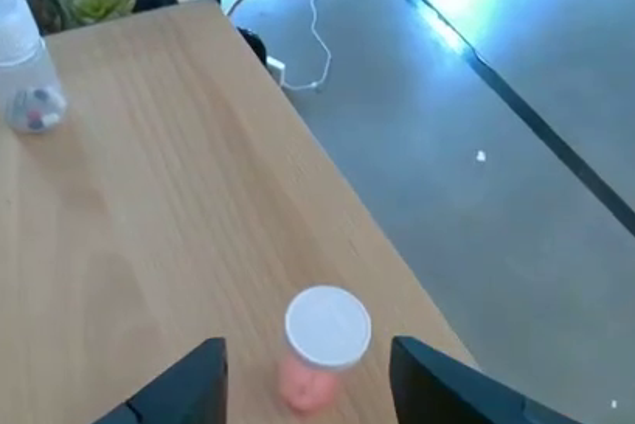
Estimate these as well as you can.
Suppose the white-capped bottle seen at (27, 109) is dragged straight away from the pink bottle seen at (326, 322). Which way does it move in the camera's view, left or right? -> Left.
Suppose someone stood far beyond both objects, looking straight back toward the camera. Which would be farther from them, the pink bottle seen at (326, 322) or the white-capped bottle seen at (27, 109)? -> The pink bottle.
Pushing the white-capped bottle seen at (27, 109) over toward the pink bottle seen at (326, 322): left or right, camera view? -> Right.
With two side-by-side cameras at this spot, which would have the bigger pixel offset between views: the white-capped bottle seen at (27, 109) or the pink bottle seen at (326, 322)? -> The pink bottle.
